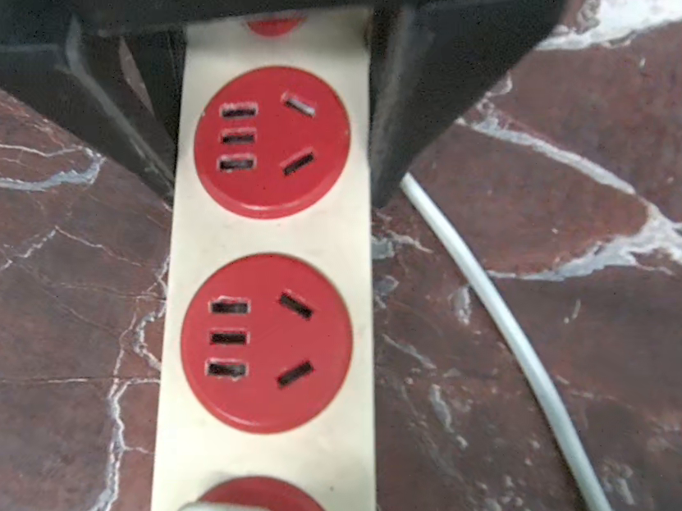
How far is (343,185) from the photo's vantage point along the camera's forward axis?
5.06 inches

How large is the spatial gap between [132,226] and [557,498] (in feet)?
0.427

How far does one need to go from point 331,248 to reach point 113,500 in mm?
84

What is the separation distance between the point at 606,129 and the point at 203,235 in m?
0.117

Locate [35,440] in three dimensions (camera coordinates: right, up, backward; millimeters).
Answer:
(-84, -48, -136)

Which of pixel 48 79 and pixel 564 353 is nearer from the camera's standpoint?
pixel 48 79

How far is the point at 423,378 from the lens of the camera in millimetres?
149

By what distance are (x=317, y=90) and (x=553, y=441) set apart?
9.8 centimetres

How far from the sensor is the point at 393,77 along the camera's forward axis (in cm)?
10.4

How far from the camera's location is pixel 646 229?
167 millimetres

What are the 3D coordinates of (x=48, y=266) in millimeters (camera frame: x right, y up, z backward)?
(-88, -3, -153)

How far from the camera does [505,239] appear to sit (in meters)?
0.163

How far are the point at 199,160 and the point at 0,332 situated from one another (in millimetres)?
80

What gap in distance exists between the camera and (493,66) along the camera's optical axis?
9.7cm

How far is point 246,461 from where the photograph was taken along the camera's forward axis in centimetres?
10.8

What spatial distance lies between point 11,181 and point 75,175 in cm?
2.2

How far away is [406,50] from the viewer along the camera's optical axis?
0.312ft

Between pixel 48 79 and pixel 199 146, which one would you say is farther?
pixel 199 146

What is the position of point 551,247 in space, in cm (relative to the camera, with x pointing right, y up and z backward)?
(5.3, 0.1, -16.3)

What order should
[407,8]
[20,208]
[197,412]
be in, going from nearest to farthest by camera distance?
[407,8], [197,412], [20,208]

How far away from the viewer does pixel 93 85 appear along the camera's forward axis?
0.096 m

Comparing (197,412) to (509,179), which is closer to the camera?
(197,412)

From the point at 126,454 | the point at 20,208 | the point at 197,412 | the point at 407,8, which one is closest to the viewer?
the point at 407,8
